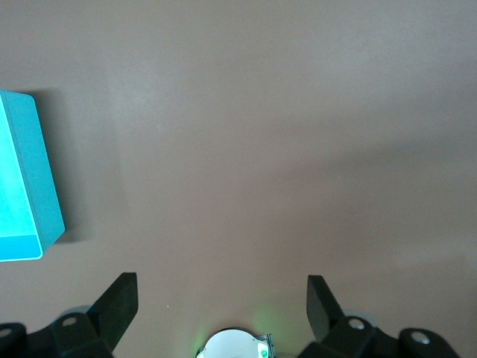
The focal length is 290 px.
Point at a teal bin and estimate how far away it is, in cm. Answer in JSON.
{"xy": [30, 197], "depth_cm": 54.2}
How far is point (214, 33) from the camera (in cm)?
56.1
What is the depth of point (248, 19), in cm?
55.7
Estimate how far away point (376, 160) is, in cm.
63.9
